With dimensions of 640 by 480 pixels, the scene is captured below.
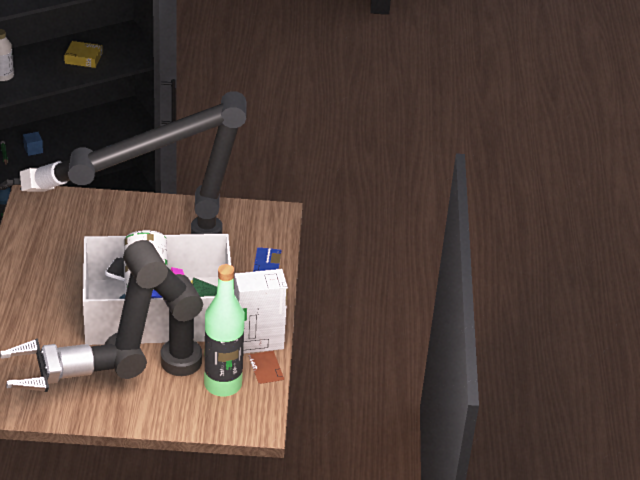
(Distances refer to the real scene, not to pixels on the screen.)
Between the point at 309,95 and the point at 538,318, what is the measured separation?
120.0cm

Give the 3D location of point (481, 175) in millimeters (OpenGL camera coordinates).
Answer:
(494, 197, -4769)

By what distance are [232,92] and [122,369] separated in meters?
0.639

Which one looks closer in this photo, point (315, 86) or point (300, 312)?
point (300, 312)

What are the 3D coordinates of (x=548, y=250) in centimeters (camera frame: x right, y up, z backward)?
(66.1, -3.0, -451.3)

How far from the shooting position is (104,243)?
10.711 ft

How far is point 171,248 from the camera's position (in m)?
3.292

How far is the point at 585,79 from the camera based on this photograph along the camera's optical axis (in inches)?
205.04

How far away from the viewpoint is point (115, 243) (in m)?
3.268

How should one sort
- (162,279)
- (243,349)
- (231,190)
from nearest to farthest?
(162,279) < (243,349) < (231,190)

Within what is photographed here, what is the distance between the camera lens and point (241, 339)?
9.902ft

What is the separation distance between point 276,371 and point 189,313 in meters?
0.240

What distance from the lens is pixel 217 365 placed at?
3.037m

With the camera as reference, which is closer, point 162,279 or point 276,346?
point 162,279

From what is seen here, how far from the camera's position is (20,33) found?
4200mm

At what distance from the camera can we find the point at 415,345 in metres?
4.176

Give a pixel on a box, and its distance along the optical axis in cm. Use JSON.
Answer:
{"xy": [262, 309], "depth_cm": 311.7}

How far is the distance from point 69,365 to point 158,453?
91.6cm
